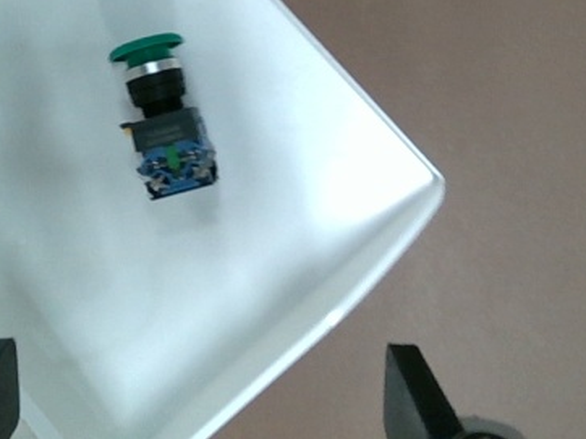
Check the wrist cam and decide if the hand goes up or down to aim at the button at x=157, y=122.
Up
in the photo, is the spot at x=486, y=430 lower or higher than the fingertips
Lower
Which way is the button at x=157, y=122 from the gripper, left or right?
Left
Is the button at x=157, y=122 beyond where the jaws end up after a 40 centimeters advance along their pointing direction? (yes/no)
No
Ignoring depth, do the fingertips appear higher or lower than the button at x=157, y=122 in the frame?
Lower
